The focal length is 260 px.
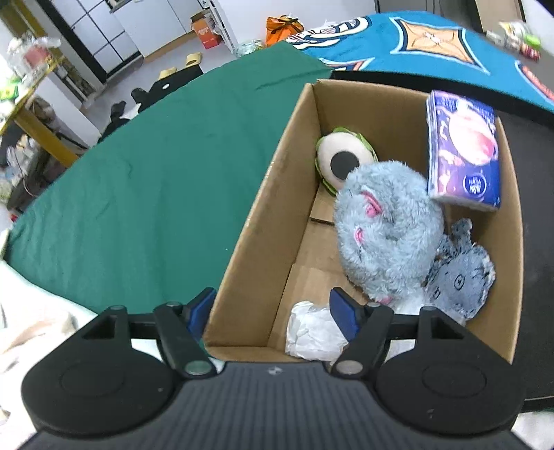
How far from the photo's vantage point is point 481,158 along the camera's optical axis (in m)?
0.108

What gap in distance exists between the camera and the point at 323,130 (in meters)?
0.205

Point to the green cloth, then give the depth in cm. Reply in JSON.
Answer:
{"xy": [145, 180], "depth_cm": 34.5}

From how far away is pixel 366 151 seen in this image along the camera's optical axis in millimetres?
180

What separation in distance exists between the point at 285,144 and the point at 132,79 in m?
2.540

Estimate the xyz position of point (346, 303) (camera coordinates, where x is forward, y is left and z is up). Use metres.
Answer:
(0.107, -0.032, -0.033)

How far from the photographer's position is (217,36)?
1446mm

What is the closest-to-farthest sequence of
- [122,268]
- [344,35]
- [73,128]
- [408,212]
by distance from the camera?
[408,212], [122,268], [344,35], [73,128]

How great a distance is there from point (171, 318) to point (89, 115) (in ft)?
9.106

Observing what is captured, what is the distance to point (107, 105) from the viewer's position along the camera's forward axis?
5.856ft

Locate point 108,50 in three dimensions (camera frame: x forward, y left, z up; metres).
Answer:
(1.871, 1.818, 1.982)

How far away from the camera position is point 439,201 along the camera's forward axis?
5.04 inches

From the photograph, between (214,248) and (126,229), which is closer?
(214,248)

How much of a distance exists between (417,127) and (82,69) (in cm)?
329.5

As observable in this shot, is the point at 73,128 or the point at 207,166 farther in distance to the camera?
the point at 73,128

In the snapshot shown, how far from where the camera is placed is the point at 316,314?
0.512ft

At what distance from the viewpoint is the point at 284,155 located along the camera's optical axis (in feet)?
0.482

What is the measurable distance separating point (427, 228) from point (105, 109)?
2502 mm
